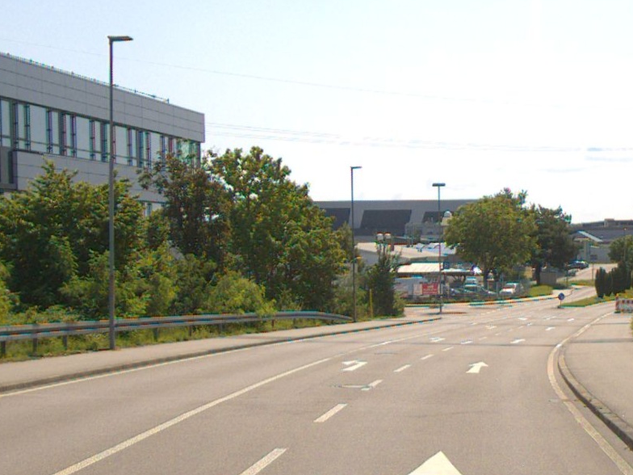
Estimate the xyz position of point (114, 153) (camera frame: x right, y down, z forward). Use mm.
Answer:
(-5427, -2140, 36287)

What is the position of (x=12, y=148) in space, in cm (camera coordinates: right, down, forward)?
(-1513, -420, 6796)

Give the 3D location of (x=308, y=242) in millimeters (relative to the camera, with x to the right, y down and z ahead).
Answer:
(-372, 286, 68321)

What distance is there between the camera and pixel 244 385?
22.6 meters

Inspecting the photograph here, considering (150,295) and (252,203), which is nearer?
(150,295)

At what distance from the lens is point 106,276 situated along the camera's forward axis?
40.1m

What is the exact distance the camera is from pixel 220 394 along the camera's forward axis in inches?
812

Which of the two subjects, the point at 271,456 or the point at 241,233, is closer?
the point at 271,456

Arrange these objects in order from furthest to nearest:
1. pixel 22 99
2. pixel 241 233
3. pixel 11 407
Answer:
pixel 22 99 > pixel 241 233 > pixel 11 407

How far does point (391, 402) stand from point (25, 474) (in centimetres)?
841

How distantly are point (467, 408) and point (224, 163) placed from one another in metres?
46.8

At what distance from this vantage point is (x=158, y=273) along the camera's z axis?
141 feet

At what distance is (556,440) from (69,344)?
852 inches

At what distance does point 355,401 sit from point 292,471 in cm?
773

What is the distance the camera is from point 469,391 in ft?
70.5

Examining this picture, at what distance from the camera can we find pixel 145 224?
45448 mm

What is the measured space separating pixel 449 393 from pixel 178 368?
8.67 metres

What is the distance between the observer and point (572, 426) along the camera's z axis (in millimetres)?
15531

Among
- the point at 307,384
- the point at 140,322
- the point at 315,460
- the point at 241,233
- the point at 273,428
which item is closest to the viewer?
the point at 315,460

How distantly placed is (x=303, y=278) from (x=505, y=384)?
156 feet

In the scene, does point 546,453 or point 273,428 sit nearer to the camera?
point 546,453

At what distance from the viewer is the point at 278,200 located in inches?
2535

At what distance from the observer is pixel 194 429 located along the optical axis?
15307 millimetres
